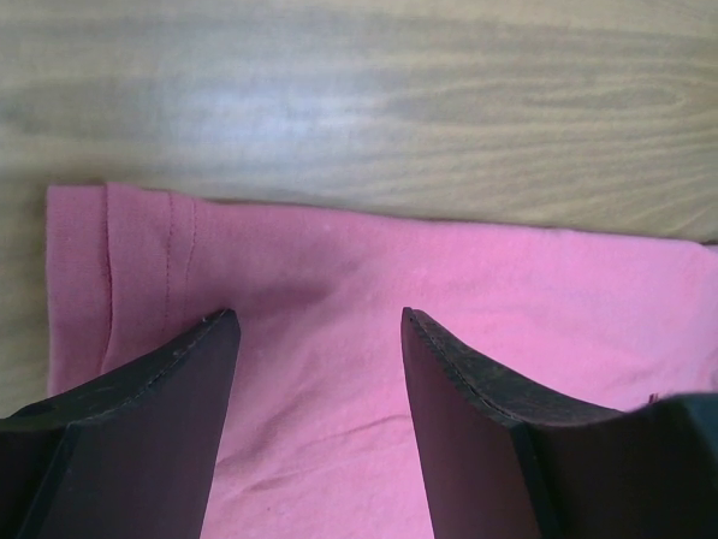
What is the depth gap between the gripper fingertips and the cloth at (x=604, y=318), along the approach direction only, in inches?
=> Around 2.8 in
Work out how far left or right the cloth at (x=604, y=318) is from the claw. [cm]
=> 16.9 cm right
